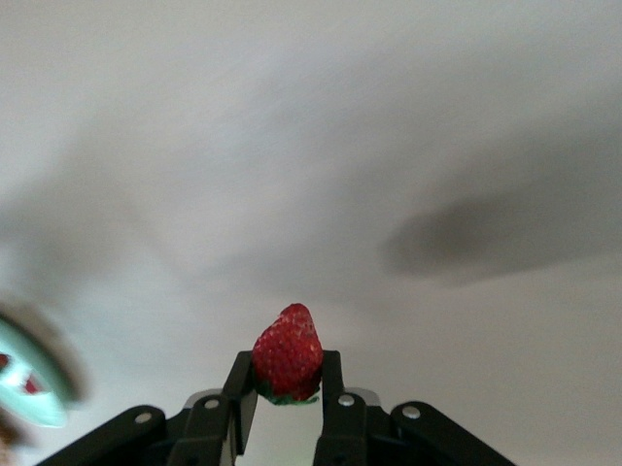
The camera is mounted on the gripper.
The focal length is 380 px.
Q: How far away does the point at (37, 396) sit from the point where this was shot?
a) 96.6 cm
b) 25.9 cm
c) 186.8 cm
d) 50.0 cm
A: d) 50.0 cm
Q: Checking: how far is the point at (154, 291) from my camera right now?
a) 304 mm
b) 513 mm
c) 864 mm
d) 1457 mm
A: a) 304 mm
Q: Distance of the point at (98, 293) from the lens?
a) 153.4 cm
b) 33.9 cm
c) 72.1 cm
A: b) 33.9 cm
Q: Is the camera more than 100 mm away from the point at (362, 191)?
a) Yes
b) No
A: a) Yes
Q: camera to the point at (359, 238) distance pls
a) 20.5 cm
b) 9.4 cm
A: a) 20.5 cm
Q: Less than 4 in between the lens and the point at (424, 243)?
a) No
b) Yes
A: a) No
